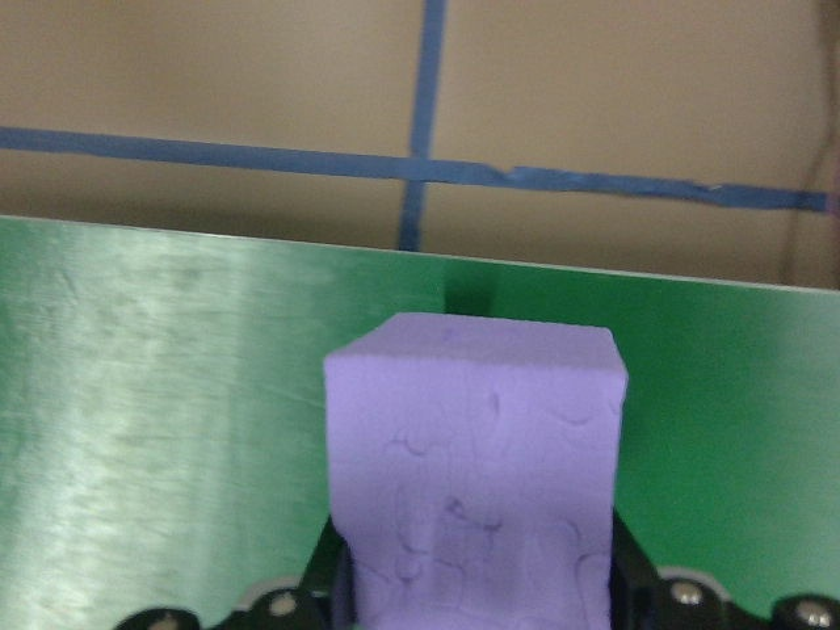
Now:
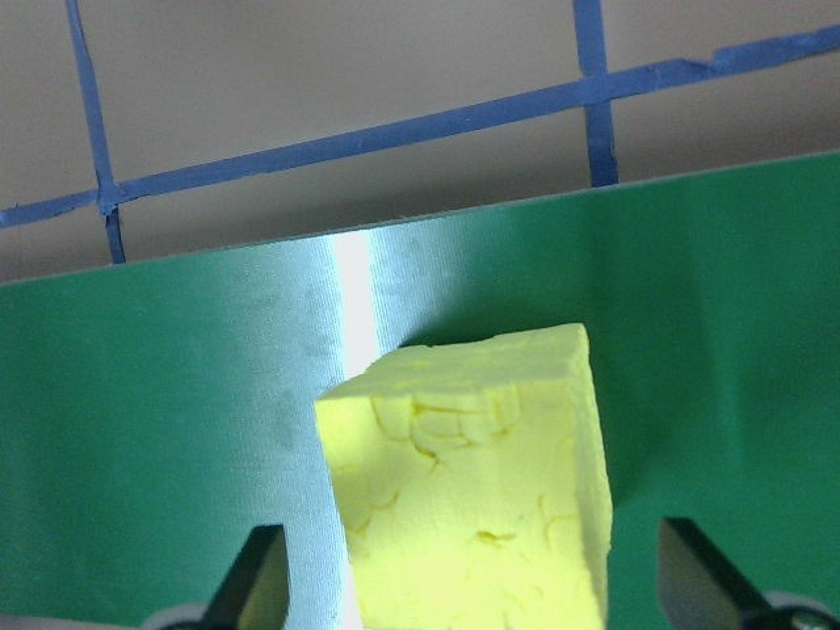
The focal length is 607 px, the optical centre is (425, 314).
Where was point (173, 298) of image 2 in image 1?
out of view
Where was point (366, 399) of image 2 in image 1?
moved
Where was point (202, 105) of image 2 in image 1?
[42, 71]
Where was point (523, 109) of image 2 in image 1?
[353, 168]
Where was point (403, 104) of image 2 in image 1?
[247, 131]
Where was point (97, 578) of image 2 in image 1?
out of view
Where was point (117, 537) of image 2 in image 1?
out of view
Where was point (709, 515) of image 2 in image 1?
hidden
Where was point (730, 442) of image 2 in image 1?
hidden
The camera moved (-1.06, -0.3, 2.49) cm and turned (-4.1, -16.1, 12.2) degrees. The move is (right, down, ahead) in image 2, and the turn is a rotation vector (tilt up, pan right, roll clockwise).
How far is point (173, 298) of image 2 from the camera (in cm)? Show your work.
Same point in image 1: out of view, so can't triangulate
Depth by eye ~ 22.1 cm
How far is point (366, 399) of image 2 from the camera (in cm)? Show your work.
Same point in image 1: it moved, so can't triangulate
Depth by eye ~ 13.7 cm
